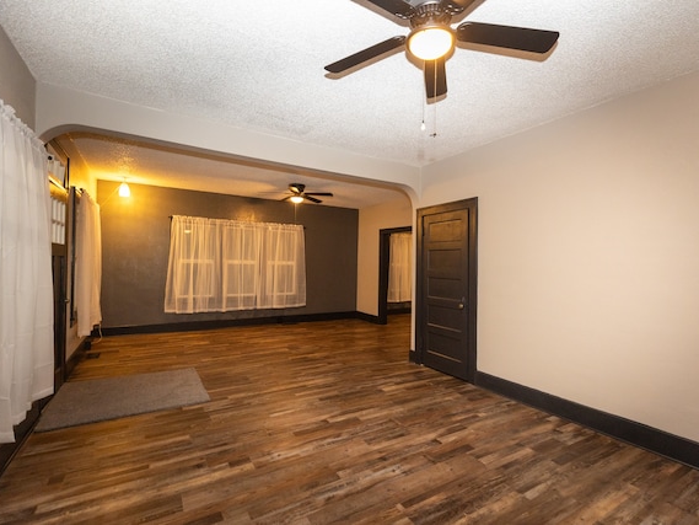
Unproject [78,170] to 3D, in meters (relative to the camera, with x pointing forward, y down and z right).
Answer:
(4.78, -1.24, -3.64)

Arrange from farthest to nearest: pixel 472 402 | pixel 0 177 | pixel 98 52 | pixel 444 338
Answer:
pixel 444 338, pixel 472 402, pixel 98 52, pixel 0 177

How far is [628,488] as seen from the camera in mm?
2066

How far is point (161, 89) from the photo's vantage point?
2.83 m

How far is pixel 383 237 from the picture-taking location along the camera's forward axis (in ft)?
25.7

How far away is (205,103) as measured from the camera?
3049 mm

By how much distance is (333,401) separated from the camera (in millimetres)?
3437

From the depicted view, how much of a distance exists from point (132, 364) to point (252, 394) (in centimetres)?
214

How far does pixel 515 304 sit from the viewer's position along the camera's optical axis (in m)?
3.51

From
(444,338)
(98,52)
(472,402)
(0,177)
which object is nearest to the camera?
(0,177)

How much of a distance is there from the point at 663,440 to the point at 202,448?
339 centimetres

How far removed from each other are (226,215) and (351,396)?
5.06 m

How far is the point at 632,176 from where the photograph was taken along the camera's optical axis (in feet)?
8.56

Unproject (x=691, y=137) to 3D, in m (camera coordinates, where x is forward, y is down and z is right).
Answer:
(2.30, -0.88, 2.41)

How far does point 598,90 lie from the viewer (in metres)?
2.60

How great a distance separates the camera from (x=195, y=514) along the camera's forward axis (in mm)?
1893

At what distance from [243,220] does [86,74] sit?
15.6 feet

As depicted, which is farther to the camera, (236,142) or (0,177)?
(236,142)

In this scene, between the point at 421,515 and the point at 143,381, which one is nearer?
the point at 421,515

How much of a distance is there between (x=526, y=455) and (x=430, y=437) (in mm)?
698

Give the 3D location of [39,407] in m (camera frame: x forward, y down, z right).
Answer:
(3.11, 1.26, -2.69)

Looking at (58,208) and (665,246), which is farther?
(58,208)

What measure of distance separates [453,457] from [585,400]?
4.66ft
